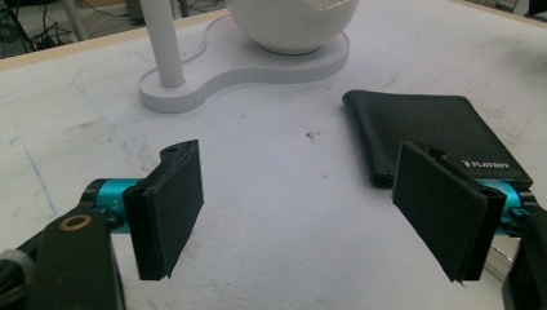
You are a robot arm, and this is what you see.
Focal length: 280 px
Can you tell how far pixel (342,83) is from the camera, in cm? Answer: roughly 28.6 centimeters
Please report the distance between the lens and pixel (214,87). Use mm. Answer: roughly 257 millimeters
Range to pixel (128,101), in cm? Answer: roughly 24.3 centimeters
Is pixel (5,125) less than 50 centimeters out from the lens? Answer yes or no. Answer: yes
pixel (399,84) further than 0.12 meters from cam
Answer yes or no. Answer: yes
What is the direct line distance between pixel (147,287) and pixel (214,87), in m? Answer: roughly 0.175 meters
